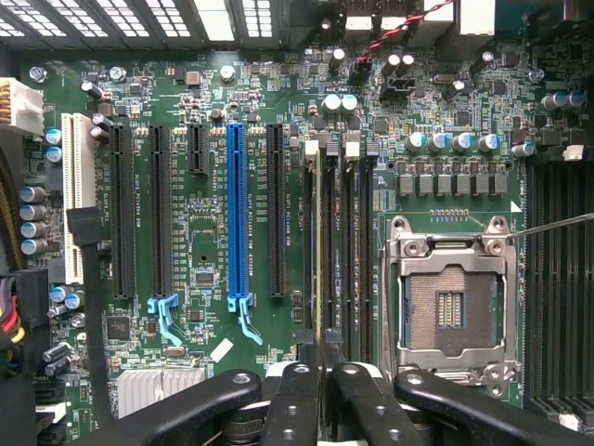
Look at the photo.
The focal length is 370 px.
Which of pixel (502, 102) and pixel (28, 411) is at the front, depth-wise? pixel (28, 411)
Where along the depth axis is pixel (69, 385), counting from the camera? 7.9 inches
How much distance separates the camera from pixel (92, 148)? 7.5 inches
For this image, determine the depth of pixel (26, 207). 7.5 inches
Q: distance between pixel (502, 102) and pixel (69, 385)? 11.4 inches
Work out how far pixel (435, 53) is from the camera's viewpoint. 7.9 inches
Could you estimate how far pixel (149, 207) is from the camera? 7.8 inches
